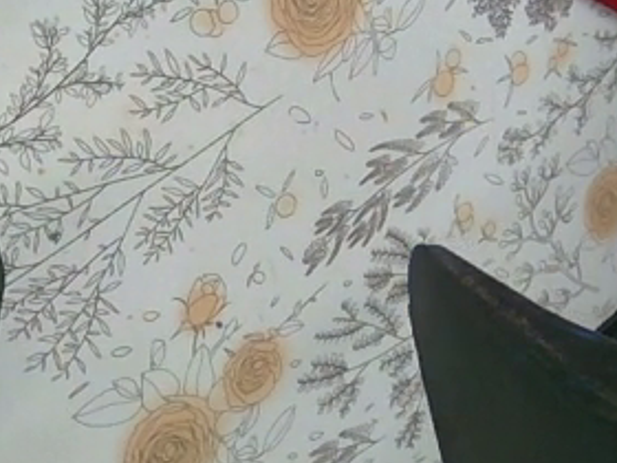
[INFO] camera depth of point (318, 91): 31.9 cm.
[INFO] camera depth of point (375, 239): 35.7 cm.
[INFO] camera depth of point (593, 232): 45.3 cm.
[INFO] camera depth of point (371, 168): 34.6 cm.
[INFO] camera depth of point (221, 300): 31.5 cm.
